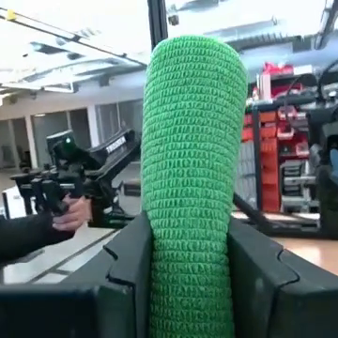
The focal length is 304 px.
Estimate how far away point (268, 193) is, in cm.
261.1
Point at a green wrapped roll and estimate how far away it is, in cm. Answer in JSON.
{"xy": [189, 179], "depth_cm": 8.9}
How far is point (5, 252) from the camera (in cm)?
84.9
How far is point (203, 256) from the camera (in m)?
0.083
